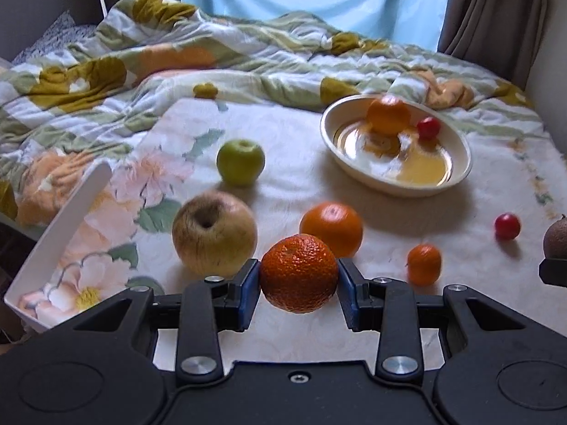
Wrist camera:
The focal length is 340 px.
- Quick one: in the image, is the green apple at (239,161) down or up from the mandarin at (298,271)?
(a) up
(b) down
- a
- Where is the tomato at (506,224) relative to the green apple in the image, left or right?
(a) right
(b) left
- a
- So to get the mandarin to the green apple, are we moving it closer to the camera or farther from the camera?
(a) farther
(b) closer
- a
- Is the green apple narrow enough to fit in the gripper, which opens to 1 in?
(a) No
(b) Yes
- a
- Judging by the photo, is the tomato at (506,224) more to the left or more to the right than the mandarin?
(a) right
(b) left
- a
